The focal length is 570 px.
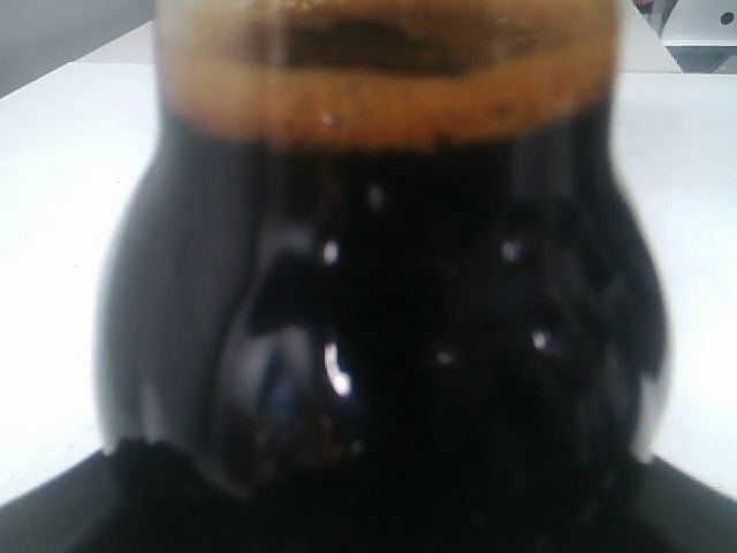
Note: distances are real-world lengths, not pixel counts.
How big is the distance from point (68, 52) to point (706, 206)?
1.122 meters

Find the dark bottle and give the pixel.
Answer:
[380, 334]

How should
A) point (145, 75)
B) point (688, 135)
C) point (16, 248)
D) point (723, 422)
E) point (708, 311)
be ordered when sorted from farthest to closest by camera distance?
1. point (145, 75)
2. point (688, 135)
3. point (16, 248)
4. point (708, 311)
5. point (723, 422)

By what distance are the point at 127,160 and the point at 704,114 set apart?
1.497 ft

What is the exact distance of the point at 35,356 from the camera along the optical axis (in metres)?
0.277

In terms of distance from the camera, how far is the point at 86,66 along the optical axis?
644 mm

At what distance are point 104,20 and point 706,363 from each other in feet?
4.134

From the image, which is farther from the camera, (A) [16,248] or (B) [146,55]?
(B) [146,55]

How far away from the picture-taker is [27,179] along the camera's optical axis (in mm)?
426

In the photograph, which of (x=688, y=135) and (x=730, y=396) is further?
(x=688, y=135)

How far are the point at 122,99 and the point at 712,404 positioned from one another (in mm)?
531

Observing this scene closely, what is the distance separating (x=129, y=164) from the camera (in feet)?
1.423

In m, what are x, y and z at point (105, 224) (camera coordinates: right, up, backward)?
(-0.168, 0.017, -0.367)

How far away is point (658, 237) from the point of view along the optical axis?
1.086 feet

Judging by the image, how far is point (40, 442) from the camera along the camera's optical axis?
23.7 cm

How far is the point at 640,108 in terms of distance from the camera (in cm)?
47.5

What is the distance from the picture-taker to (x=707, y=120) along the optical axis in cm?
44.8

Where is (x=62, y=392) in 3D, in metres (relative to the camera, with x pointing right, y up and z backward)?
(-0.137, -0.064, -0.258)
